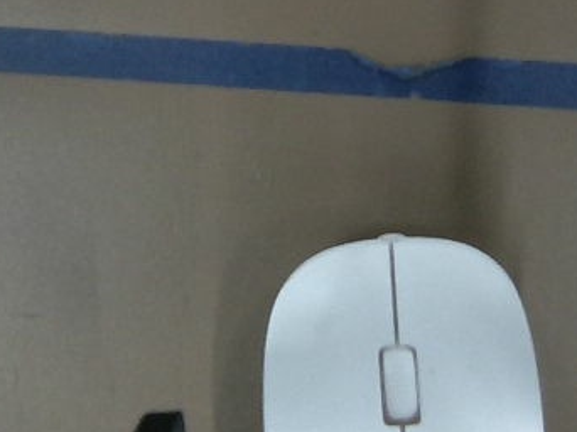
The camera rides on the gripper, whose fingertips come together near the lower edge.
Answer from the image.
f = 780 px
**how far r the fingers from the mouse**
0.5 centimeters

